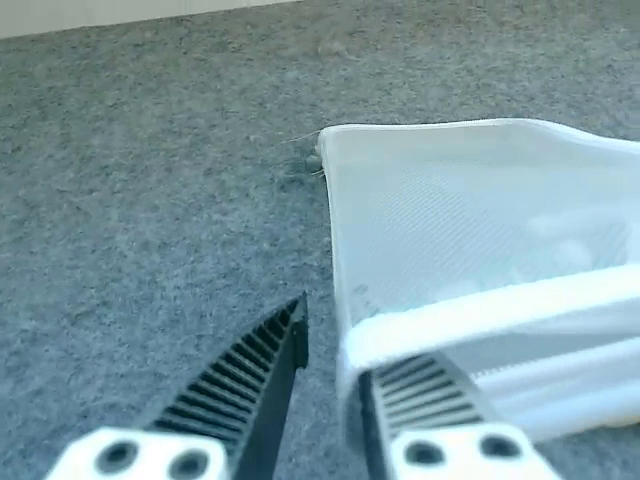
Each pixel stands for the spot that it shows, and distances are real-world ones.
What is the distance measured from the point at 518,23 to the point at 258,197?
28.0 centimetres

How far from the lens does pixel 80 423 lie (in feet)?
0.643

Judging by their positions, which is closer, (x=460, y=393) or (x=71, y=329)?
(x=460, y=393)

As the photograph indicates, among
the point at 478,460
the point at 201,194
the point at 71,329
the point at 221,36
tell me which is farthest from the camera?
the point at 221,36

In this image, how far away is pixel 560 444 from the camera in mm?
184

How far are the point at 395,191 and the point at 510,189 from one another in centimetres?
6.6

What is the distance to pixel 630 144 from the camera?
284mm

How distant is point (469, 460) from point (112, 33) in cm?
44.1

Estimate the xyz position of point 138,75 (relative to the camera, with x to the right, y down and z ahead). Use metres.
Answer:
(-0.141, -0.129, 0.355)

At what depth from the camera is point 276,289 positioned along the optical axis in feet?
0.764

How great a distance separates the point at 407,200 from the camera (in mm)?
256

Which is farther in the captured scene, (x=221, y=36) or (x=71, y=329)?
(x=221, y=36)

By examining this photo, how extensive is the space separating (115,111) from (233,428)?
0.999ft

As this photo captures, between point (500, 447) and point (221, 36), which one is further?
point (221, 36)

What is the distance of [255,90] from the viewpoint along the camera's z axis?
33.7 centimetres

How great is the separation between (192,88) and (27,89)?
129 millimetres

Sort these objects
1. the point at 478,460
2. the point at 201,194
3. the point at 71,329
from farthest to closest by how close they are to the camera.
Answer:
the point at 201,194
the point at 71,329
the point at 478,460

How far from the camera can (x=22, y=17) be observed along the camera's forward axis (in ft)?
1.309

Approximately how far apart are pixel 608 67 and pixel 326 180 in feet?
0.792

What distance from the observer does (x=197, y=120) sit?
0.318 metres

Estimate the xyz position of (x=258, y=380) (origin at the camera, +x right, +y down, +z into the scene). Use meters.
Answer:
(-0.013, 0.030, 0.097)

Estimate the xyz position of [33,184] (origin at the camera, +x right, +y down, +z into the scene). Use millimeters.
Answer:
(-180, -35, 286)

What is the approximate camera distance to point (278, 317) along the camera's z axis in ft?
0.393
